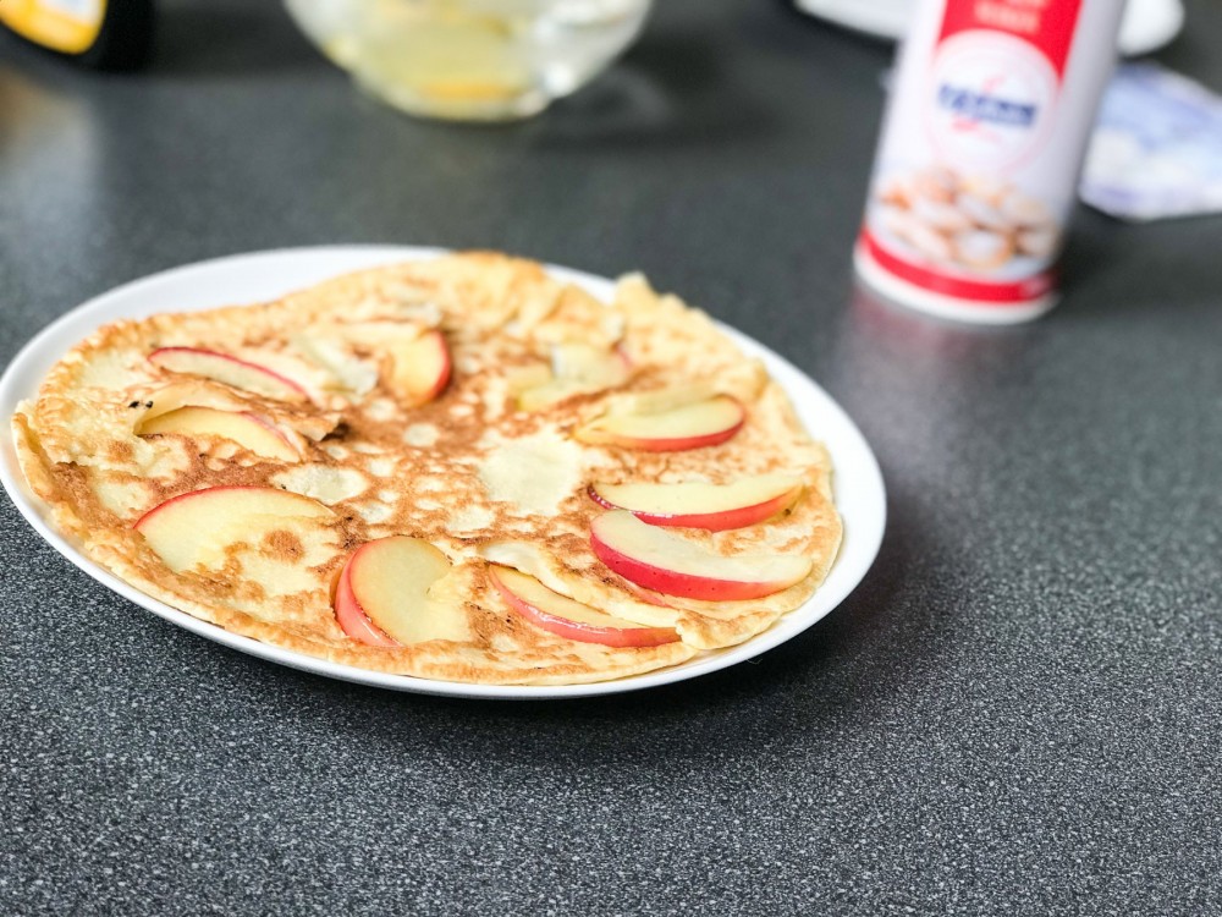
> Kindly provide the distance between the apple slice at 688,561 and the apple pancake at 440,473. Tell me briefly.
Looks like 3.4 inches.
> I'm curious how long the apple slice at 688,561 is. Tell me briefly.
close to 2.4 inches
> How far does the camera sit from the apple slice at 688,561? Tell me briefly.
Around 24.7 inches.
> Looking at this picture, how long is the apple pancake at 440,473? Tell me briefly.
It's 9.8 inches long.
